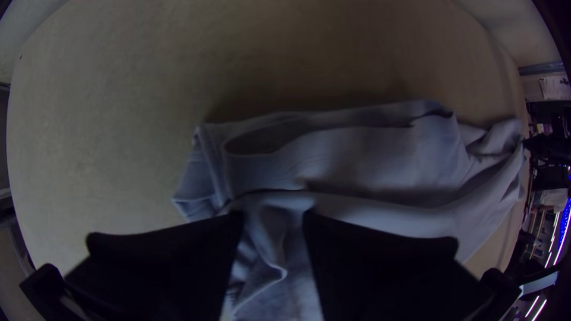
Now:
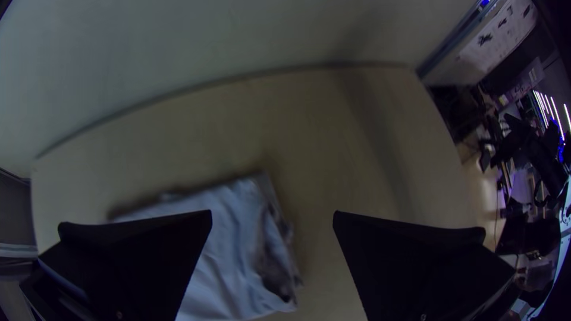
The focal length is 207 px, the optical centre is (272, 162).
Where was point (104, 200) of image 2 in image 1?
[204, 109]
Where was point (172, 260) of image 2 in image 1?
on the gripper
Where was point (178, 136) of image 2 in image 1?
[399, 26]
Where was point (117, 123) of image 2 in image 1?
out of view
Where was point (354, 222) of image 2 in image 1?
on the gripper
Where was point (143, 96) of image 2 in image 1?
out of view
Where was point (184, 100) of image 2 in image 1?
out of view
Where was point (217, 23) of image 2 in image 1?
out of view
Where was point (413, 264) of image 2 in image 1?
on the gripper
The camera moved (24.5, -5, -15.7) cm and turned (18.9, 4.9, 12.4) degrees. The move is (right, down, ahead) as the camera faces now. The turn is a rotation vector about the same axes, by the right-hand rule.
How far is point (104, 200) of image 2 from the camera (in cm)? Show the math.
In image 1: (204, 109)
Lens distortion: too large to triangulate
Depth ≈ 27.0 cm
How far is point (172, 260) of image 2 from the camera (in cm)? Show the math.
In image 1: it moves with the camera, so can't triangulate
Depth ≈ 6.4 cm
